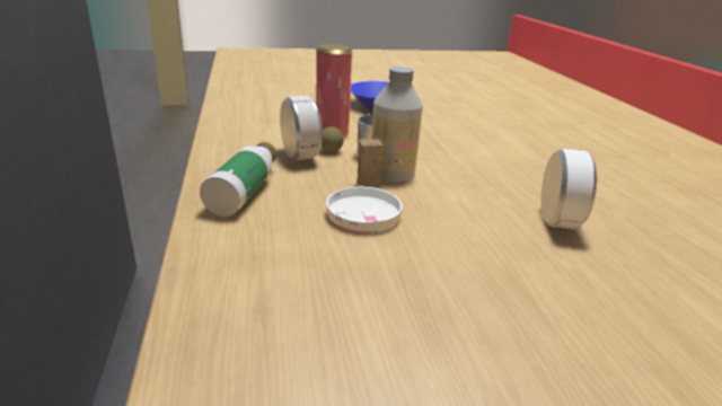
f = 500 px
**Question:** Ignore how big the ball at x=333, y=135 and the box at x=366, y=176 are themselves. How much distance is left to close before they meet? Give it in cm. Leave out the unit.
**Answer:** 8.8

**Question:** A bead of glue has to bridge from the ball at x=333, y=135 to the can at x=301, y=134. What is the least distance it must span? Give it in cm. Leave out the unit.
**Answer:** 1.2

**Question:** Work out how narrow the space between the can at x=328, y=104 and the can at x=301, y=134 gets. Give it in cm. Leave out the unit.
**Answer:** 4.0

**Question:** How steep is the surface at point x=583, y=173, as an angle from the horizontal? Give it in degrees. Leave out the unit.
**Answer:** 41

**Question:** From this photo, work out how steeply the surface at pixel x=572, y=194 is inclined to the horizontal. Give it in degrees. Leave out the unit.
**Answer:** 73

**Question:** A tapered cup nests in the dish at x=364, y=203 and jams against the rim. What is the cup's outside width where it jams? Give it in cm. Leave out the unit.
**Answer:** 8.0

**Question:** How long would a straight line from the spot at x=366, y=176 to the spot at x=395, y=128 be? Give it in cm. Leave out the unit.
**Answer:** 6.9

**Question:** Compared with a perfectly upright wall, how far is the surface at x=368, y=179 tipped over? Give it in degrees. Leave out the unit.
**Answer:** 0

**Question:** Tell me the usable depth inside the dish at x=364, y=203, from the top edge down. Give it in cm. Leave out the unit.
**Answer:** 1.1

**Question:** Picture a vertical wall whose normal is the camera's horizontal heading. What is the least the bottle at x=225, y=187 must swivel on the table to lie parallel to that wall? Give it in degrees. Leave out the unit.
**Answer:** 78

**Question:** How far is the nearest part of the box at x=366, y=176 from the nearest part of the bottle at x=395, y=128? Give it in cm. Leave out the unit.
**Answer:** 1.0

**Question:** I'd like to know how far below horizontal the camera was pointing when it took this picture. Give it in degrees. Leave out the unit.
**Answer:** 28

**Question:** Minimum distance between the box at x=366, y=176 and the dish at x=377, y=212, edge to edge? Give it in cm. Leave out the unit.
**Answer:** 2.2

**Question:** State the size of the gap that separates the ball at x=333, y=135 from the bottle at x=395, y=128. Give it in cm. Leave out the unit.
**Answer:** 5.6

